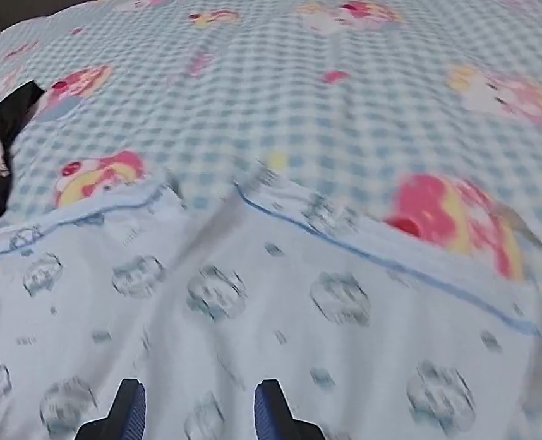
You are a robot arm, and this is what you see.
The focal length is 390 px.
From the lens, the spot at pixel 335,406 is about 7.8 inches away.
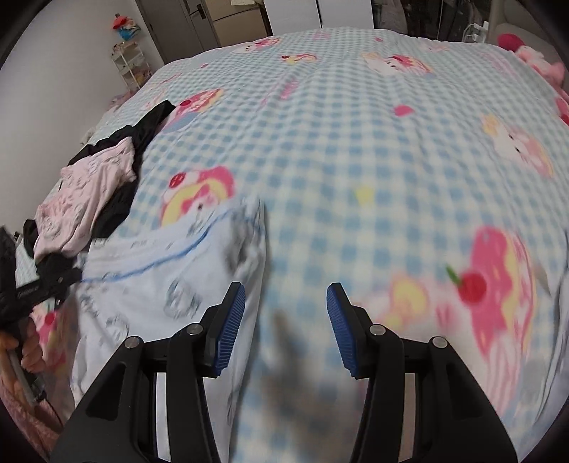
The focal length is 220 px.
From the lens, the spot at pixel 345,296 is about 4.0 inches away.
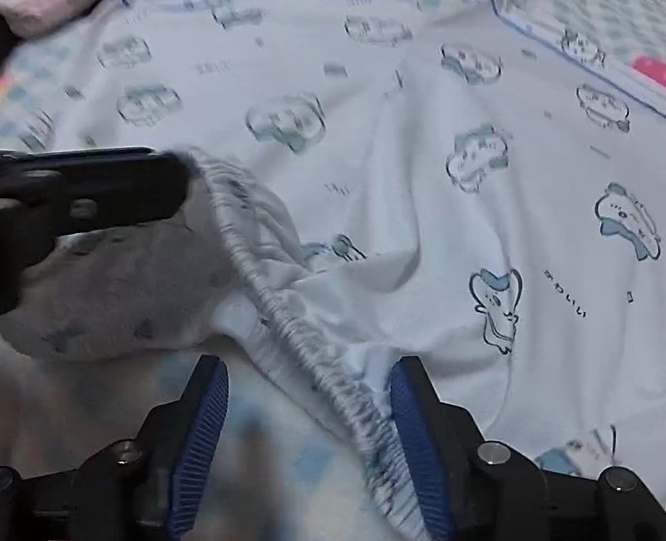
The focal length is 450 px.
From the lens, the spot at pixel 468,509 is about 2.8 inches away.
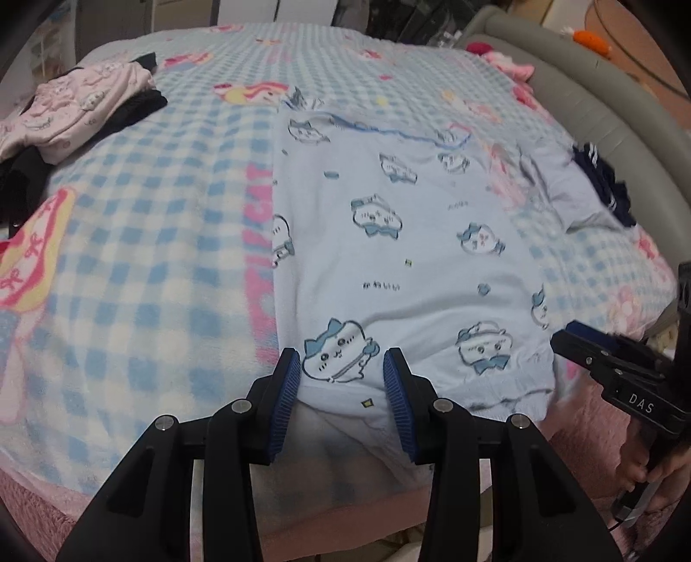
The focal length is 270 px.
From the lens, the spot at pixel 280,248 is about 6.0 inches away.
